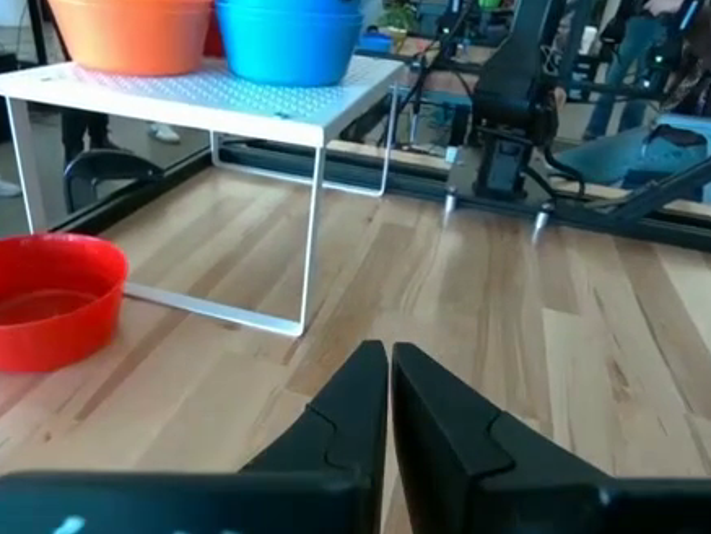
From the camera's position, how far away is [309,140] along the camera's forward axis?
0.328 metres

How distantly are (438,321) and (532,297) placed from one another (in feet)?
0.353

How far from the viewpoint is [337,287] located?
0.465 m

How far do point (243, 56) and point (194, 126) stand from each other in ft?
0.338

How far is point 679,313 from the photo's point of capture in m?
0.481

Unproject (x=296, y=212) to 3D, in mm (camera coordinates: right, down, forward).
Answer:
(-67, -62, 602)

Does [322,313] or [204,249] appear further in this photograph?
[204,249]

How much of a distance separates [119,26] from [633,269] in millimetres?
523

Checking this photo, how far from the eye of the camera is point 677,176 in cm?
59.1

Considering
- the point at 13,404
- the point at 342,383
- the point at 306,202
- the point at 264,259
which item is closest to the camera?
the point at 342,383

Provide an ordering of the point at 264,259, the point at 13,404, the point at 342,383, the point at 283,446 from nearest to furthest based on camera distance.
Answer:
the point at 283,446 → the point at 342,383 → the point at 13,404 → the point at 264,259

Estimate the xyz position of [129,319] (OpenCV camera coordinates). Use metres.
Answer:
(-0.171, 0.040, 0.394)

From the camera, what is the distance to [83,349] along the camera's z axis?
0.344 m

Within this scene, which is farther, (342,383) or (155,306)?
(155,306)

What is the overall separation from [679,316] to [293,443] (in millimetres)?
513

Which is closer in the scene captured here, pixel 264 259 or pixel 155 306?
pixel 155 306

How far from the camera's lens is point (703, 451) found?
13.03 inches

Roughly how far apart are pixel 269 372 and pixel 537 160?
1.649ft

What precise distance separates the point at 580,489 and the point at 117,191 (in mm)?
592

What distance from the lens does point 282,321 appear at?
1.329 feet

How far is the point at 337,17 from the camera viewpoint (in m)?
0.391

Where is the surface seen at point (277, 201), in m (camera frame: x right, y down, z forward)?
(-0.093, -0.078, 0.626)

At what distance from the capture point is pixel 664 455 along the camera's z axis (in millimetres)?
326
